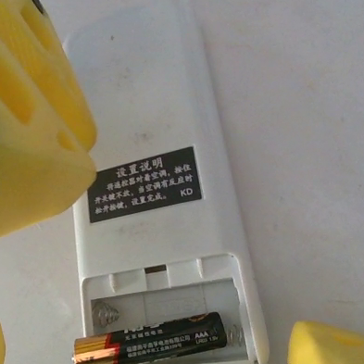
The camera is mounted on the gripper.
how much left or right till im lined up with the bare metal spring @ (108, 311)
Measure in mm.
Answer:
12 left
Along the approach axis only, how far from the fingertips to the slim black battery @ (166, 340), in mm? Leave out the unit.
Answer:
7
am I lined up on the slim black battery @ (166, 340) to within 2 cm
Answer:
Yes
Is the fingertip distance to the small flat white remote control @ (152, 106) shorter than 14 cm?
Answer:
Yes
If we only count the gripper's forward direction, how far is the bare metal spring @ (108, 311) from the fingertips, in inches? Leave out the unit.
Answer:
0.8
